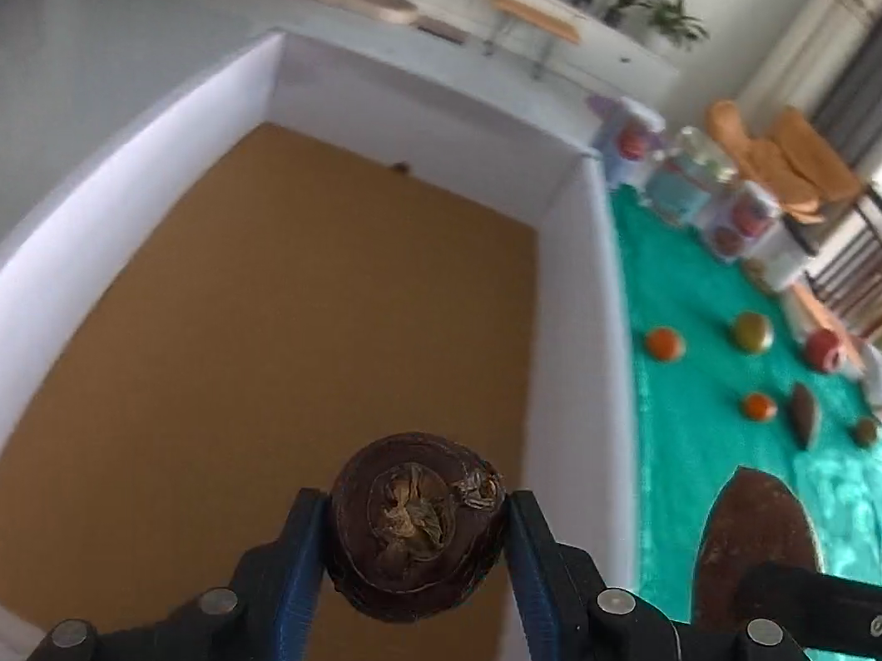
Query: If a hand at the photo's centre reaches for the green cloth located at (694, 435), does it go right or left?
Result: Right.
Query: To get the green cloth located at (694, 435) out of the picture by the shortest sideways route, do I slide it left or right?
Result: Right.
